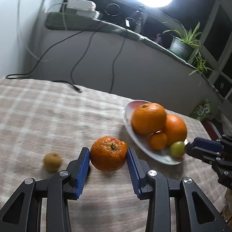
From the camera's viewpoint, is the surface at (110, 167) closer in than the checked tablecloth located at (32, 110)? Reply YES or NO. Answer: YES
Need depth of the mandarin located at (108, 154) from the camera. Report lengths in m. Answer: 0.109
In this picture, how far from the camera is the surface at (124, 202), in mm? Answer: 137
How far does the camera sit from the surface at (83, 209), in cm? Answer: 11.2
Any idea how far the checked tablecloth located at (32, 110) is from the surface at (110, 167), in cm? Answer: 18.2
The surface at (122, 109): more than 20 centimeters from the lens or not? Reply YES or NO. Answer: YES
